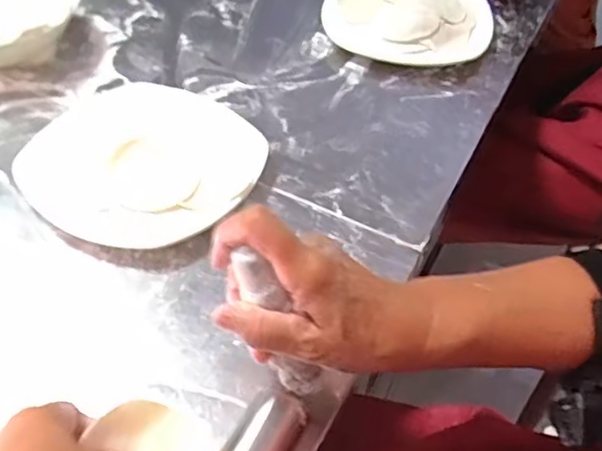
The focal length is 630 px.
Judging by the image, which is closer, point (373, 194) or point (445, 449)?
point (445, 449)

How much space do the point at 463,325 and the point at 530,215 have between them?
43.5cm

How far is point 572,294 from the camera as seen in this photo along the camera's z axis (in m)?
0.357

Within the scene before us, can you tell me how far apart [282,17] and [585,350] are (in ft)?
1.880

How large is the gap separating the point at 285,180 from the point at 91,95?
0.213 meters

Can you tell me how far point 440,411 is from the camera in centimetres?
48.0

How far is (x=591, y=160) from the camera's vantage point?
2.155ft

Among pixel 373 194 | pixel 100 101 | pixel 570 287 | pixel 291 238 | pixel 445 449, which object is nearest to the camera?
pixel 291 238

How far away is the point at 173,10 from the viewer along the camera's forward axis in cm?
70.2

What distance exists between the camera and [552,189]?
726 millimetres

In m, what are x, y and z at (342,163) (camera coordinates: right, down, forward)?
(0.037, -0.055, 0.556)

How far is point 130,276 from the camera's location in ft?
1.521

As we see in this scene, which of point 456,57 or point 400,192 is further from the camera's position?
point 456,57

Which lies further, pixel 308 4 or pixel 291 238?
pixel 308 4

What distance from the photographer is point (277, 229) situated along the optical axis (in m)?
0.326

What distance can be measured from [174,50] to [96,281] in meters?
0.301

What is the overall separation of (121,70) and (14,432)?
41.8 cm

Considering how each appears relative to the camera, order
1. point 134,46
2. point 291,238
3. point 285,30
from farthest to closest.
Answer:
point 285,30
point 134,46
point 291,238

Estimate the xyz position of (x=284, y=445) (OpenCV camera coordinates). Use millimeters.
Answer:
(-9, 124, 353)

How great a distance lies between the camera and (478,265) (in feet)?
2.906

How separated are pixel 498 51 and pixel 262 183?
31.7 centimetres

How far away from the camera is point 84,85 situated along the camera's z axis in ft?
2.001

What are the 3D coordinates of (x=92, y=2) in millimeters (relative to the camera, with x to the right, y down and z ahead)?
(-235, -252, 711)
